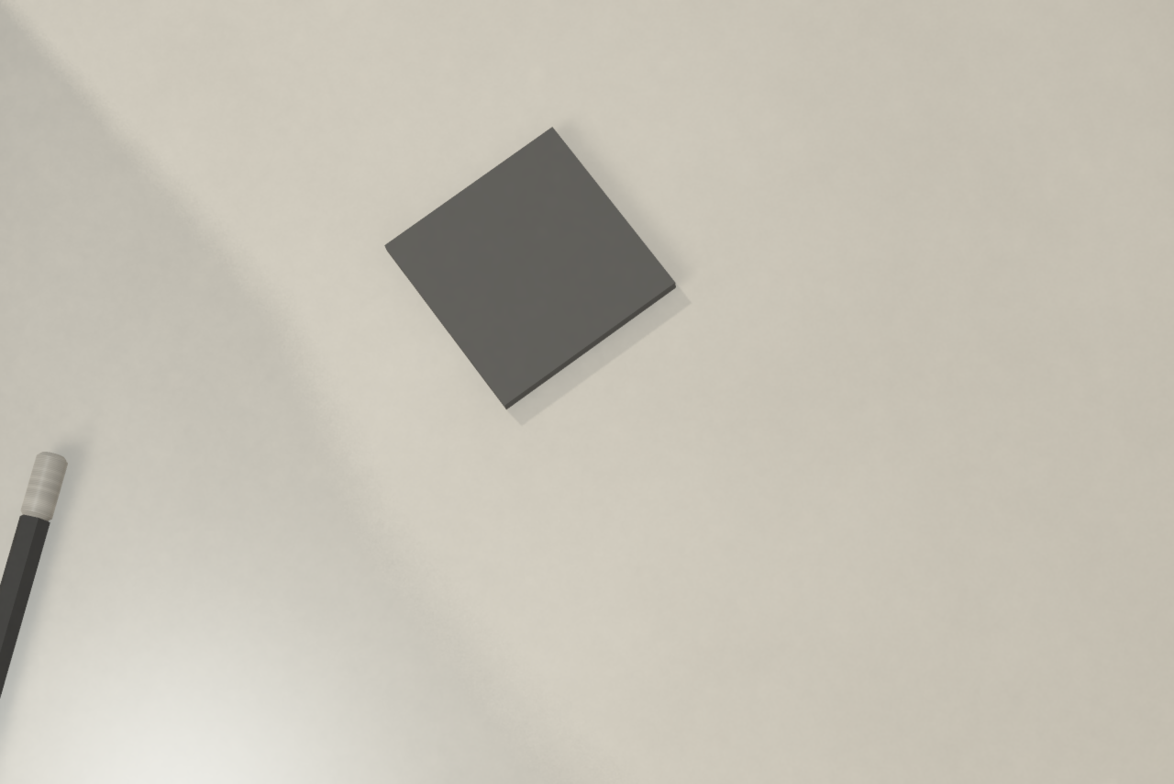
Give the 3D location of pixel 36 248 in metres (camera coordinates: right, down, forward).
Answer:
(-0.126, -0.033, 0.544)

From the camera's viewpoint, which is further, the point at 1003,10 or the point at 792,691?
the point at 1003,10

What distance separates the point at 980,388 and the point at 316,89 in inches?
6.56

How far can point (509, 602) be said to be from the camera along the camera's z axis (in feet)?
1.686

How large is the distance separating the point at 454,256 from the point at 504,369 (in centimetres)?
2.9

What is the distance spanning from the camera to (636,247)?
530mm

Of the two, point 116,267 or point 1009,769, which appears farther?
point 116,267

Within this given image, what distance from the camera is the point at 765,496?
1.694 ft

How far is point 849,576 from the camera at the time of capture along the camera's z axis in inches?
20.09

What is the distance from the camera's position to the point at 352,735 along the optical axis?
1.668 feet

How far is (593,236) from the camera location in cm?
53.1

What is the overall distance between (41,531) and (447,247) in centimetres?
10.9

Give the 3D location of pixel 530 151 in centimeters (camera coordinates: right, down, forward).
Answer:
(-1.3, -5.4, 53.8)

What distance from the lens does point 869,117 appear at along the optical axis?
53.8 cm

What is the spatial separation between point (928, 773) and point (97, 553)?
0.186 metres

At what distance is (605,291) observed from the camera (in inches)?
20.76
